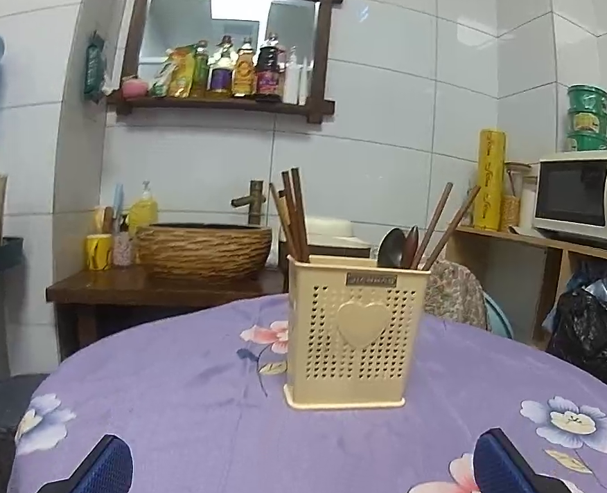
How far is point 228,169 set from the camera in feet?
4.69

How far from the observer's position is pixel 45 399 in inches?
14.46

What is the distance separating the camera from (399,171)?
60.31 inches

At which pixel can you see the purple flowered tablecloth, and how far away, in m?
[191, 404], 0.405 m

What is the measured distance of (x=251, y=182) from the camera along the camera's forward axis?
4.475 ft

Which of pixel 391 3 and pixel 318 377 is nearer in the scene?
pixel 318 377

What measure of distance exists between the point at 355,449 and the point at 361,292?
151 millimetres

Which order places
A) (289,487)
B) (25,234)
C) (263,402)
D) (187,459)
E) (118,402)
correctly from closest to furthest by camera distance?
(289,487), (187,459), (118,402), (263,402), (25,234)

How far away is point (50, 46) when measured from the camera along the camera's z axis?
0.91 m

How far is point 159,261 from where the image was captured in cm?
103.2

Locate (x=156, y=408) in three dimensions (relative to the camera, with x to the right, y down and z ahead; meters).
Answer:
(-0.148, 0.159, 0.386)

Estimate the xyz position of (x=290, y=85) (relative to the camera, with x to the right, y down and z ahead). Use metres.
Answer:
(-0.042, -0.543, 1.357)

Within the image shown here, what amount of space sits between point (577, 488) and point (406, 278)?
267 millimetres

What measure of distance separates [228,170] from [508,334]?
42.70 inches

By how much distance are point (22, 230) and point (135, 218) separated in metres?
0.41

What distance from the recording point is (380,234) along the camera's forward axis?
1542 millimetres

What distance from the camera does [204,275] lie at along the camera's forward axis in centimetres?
103.5

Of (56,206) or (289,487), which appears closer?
(289,487)
